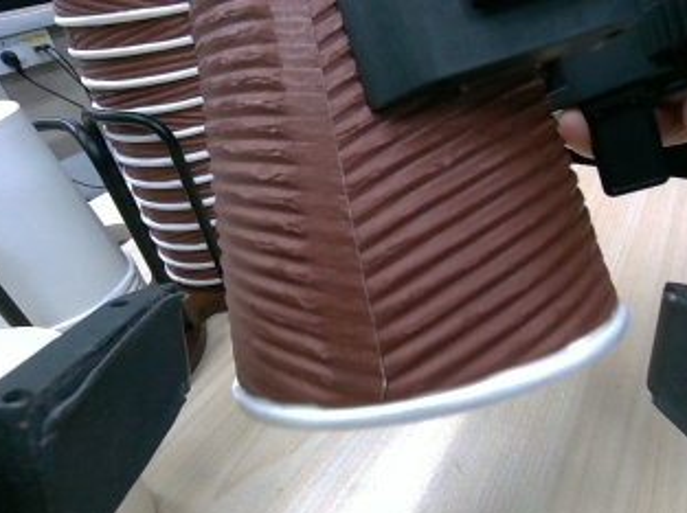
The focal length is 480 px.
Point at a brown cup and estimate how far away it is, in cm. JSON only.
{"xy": [415, 272], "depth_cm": 6.5}
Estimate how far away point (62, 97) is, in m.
1.354
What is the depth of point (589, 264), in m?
0.076
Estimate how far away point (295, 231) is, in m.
0.068
